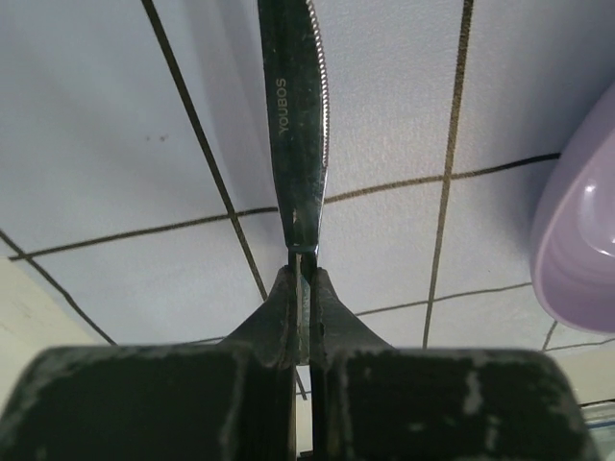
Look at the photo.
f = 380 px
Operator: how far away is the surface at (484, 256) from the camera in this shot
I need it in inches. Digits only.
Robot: 7.0
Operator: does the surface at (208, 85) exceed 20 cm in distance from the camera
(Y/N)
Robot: N
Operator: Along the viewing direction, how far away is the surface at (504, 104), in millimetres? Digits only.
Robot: 123
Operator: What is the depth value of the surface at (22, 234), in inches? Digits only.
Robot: 5.5
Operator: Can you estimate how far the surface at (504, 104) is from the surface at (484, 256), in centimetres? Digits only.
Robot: 8.0
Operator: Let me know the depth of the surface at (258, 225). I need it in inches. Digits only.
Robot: 5.8
